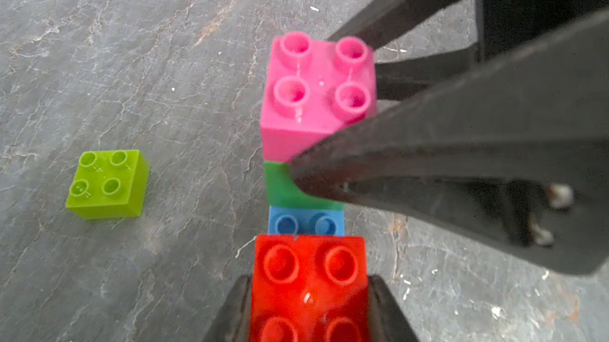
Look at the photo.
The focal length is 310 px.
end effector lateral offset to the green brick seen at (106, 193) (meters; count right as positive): -0.11
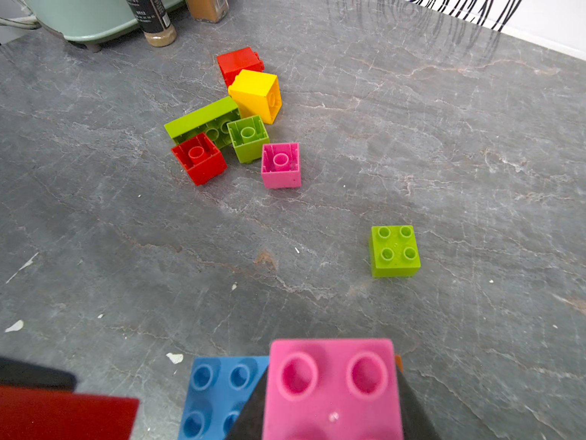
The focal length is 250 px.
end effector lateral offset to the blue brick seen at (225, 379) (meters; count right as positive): -0.05
